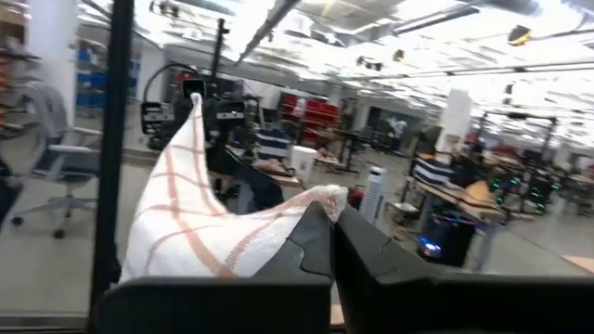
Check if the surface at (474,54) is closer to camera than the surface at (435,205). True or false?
False.
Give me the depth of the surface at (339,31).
4.96 meters.
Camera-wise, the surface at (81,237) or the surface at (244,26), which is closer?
The surface at (81,237).
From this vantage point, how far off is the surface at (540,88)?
4.26 meters.
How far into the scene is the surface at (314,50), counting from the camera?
5.02 meters.
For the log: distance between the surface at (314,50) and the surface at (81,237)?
4.18 meters.
